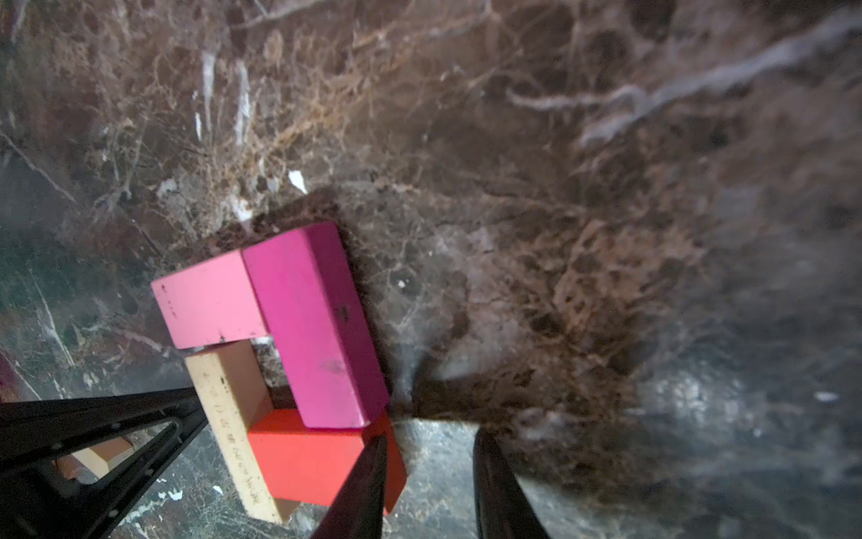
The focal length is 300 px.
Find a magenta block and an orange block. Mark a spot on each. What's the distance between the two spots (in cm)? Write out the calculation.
Magenta block: at (297, 266), depth ≈ 8.9 cm
Orange block: at (306, 459), depth ≈ 10.9 cm
Gap across the image ≈ 6.4 cm
Depth gap = 10.9 - 8.9 = 2.0 cm
Straight-line distance = √(gap across the image² + depth gap²) = √(6.4² + 2.0²) = 6.7 cm
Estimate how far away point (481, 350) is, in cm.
8.8
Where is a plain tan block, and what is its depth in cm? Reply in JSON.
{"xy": [222, 369], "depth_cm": 11.9}
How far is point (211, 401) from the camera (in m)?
0.13
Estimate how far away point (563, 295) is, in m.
0.08
